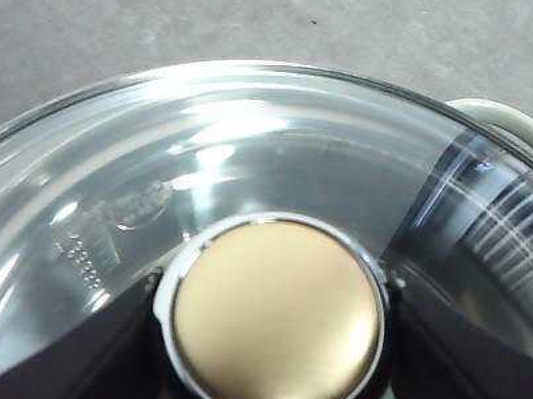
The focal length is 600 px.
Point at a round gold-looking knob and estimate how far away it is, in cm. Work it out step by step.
Location: (278, 305)
Edges: (197, 259), (358, 383)
Size in pixels = sqrt((358 - 197)^2 + (383 - 259)^2) = 203 px
Real size ≈ 3.4 cm
Distance from the camera = focal length * real size / size in pixels = 600 * 3.4 / 203 = 10.0 cm
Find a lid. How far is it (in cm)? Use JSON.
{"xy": [83, 196], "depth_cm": 17.5}
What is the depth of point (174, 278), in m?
0.108
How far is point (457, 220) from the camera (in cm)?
17.6
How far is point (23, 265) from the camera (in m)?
0.167
